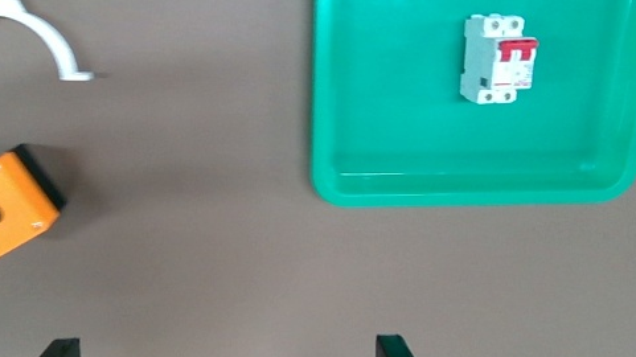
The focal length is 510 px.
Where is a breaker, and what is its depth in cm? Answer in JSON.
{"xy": [499, 49], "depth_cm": 43.5}
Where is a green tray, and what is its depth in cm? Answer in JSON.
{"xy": [398, 139], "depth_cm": 52.2}
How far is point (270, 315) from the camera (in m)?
0.580
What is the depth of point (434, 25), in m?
0.489
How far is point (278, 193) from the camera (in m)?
0.535
